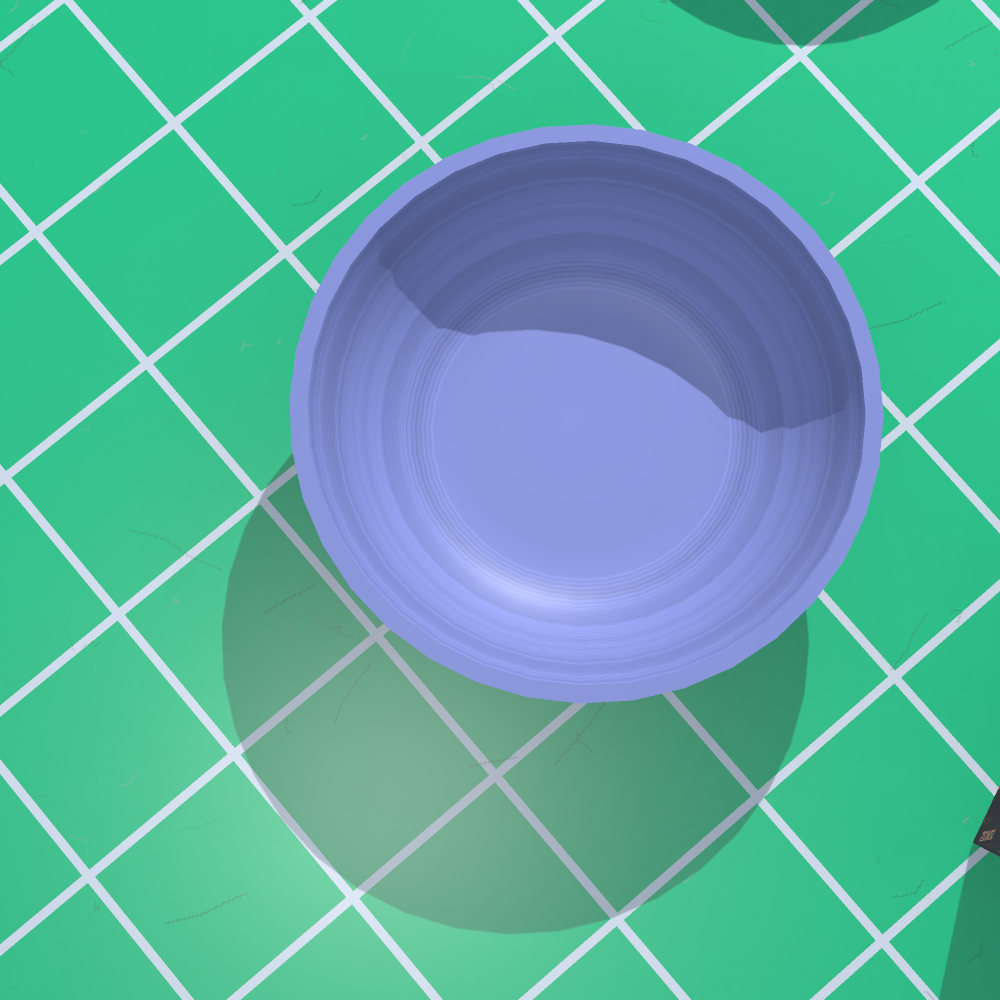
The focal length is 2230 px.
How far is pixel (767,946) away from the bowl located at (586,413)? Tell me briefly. 0.098 meters
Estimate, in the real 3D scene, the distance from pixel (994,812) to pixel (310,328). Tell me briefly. About 0.142 meters.
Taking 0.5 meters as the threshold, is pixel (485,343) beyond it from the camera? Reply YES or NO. NO
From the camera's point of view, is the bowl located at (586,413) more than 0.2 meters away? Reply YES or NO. YES
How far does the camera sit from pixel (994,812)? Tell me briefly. Depth: 0.379 meters.
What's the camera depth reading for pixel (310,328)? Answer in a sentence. I'd say 0.378 meters.
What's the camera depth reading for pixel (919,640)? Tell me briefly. Approximately 0.392 meters.
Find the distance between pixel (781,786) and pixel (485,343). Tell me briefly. Somewhere around 0.094 meters.
